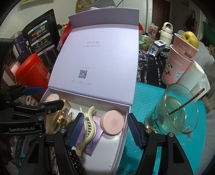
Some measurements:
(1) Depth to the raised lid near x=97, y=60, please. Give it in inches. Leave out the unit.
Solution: 6.7
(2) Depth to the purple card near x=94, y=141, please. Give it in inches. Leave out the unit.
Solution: 5.8
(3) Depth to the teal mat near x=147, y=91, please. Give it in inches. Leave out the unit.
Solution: 8.4
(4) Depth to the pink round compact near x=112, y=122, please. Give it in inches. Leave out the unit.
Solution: 6.0
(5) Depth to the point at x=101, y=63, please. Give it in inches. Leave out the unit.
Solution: 6.6
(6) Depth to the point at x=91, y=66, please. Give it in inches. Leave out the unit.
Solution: 6.7
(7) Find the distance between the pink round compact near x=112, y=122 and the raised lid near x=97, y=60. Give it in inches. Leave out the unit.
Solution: 5.2
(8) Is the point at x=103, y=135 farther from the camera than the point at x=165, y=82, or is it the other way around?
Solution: point at x=165, y=82
